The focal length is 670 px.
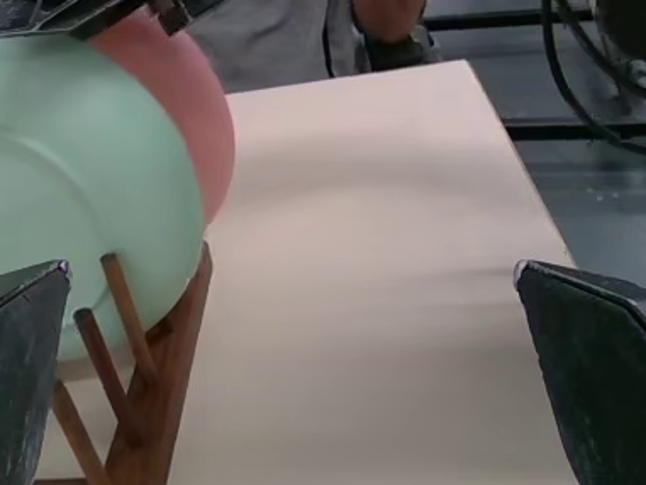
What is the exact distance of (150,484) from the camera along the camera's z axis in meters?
0.274

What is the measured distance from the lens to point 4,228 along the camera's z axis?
0.272 meters

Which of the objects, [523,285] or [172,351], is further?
[172,351]

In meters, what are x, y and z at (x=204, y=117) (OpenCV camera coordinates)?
(-0.060, -0.063, 0.334)

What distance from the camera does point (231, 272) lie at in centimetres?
41.4

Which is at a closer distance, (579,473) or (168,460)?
(579,473)

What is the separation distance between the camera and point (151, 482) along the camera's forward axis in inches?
10.87

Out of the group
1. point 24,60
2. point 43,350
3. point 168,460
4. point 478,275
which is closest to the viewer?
point 43,350

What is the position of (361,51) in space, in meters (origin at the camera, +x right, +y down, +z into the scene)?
(0.054, -0.278, 0.993)

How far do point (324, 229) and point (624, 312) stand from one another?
0.364m

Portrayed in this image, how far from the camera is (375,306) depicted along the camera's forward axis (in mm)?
375

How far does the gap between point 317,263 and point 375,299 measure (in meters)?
0.050

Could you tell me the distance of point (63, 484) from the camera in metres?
0.282

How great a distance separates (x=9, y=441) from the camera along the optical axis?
0.236ft

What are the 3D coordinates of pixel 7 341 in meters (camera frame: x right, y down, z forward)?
(-0.036, 0.011, 0.073)

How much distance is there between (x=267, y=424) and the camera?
313mm

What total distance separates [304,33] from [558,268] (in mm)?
905

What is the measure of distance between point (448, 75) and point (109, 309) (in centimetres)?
44.1

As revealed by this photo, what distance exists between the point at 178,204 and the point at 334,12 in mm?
748

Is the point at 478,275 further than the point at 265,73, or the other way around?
the point at 265,73

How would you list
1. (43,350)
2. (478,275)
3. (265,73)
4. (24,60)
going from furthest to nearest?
(265,73) → (478,275) → (24,60) → (43,350)

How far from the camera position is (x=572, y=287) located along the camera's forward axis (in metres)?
0.092

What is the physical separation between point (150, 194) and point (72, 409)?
91mm
